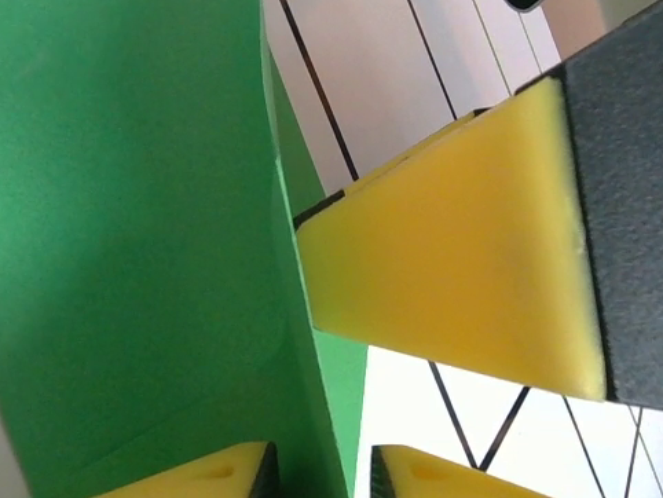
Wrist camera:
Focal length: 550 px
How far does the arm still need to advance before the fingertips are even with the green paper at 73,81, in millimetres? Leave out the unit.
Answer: 39
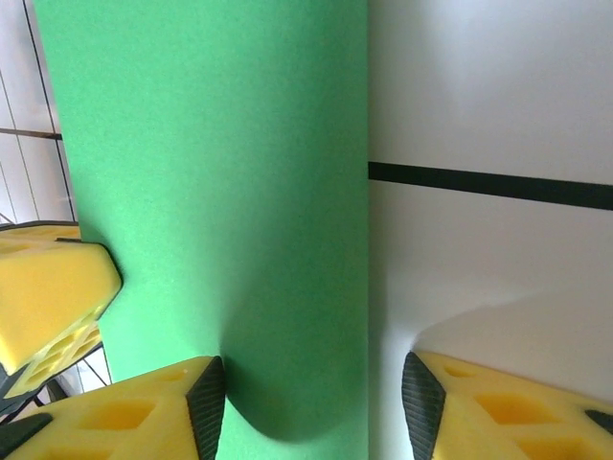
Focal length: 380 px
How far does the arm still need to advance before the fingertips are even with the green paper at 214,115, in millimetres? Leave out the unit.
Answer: 12
